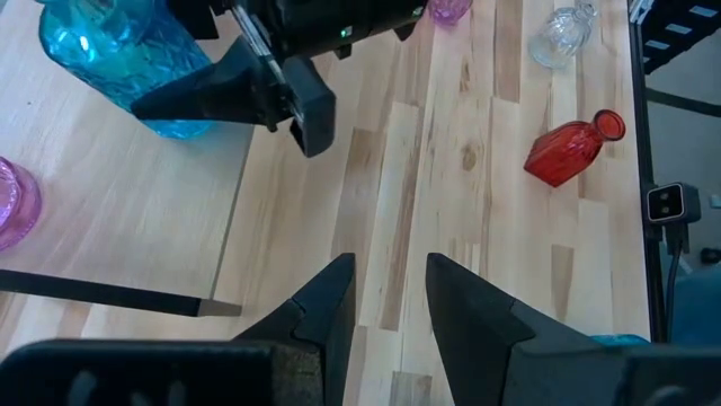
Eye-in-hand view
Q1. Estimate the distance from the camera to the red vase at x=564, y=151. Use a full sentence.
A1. From the viewpoint of this photo, the red vase at x=564, y=151 is 42.9 cm away.

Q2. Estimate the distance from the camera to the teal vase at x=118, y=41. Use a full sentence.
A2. From the viewpoint of this photo, the teal vase at x=118, y=41 is 17.7 cm away.

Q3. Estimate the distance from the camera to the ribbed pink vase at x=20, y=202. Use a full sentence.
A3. From the viewpoint of this photo, the ribbed pink vase at x=20, y=202 is 22.5 cm away.

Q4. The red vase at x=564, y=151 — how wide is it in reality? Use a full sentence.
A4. Side to side, the width of the red vase at x=564, y=151 is about 5.5 cm.

